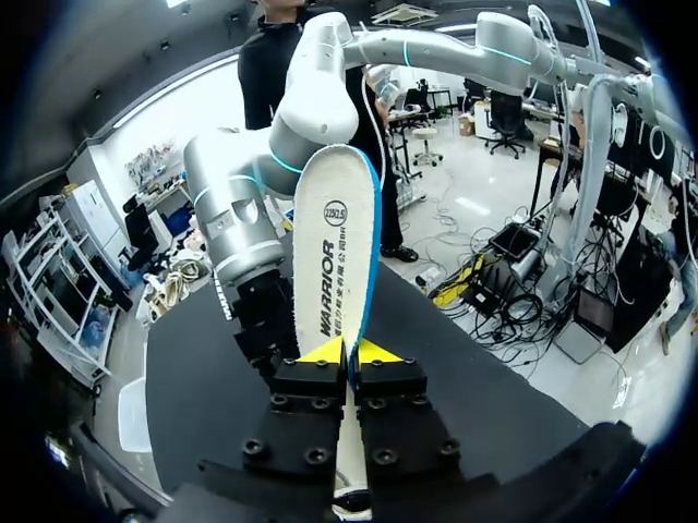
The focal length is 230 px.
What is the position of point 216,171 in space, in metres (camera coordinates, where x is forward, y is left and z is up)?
(0.248, 0.174, 0.110)

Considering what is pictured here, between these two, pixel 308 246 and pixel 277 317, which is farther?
pixel 277 317

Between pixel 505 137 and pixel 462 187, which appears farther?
pixel 505 137

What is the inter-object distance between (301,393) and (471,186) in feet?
8.131

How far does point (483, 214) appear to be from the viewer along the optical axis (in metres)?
1.713

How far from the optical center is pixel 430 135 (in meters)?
2.434

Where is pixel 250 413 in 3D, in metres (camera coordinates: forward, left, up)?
(0.291, 0.168, -0.263)

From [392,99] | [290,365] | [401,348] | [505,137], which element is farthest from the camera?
[505,137]

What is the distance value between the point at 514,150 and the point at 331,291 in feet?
12.458

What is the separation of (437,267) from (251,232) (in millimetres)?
1359

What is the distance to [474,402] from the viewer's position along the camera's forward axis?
235mm

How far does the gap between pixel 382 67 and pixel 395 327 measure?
4.307 ft

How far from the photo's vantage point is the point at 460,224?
1.677 meters

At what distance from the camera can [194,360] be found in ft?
1.282

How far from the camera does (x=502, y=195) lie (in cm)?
185.1

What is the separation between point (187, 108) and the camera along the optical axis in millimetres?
2876

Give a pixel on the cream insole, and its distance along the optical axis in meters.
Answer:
(333,251), 0.115 meters

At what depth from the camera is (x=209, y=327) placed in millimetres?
456
